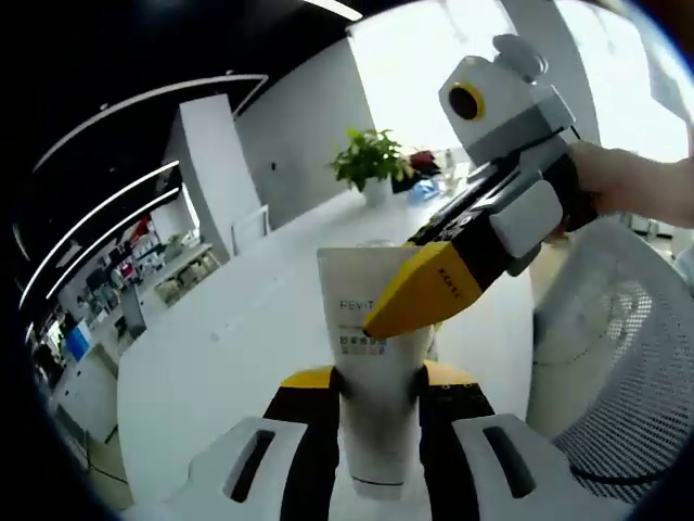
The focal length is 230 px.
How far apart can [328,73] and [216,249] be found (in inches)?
97.20

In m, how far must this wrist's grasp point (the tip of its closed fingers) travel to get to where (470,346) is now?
0.194

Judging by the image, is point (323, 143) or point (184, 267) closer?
point (323, 143)

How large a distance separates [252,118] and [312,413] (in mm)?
3613

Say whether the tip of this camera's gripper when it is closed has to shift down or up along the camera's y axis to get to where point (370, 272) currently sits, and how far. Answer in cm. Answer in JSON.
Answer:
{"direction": "up", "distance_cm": 4.8}

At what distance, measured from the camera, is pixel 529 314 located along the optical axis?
26.1 cm

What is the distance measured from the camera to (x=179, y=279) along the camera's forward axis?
2.923 meters

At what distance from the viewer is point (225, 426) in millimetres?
223

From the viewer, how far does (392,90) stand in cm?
177.8

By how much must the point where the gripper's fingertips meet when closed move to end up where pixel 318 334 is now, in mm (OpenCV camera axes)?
(-82, 62, 240)

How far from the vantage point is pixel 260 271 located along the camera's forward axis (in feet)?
2.302

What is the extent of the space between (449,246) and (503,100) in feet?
0.290

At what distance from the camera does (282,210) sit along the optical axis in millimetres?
3090

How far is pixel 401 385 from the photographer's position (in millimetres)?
94

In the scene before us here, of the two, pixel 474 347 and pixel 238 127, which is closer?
pixel 474 347

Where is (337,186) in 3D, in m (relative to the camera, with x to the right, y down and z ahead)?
(-0.374, -0.959, 2.599)

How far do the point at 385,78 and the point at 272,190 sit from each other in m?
2.128

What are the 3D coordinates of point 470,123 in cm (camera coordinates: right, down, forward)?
(6.3, -9.0, 11.3)

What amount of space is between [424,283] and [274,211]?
3480mm

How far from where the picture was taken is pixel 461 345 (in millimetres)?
265

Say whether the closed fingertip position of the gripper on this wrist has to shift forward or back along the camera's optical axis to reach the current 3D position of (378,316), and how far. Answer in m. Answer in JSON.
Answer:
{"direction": "back", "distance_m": 0.038}

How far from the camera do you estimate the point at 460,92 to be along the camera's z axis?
9.9cm

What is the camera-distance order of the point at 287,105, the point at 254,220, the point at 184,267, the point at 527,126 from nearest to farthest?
1. the point at 527,126
2. the point at 254,220
3. the point at 287,105
4. the point at 184,267

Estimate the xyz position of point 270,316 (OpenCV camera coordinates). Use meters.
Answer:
(-0.210, 0.105, 0.449)

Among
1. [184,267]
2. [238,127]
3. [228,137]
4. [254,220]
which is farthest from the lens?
[184,267]

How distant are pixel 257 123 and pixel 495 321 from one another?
3.479m

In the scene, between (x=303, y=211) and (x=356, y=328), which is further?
(x=303, y=211)
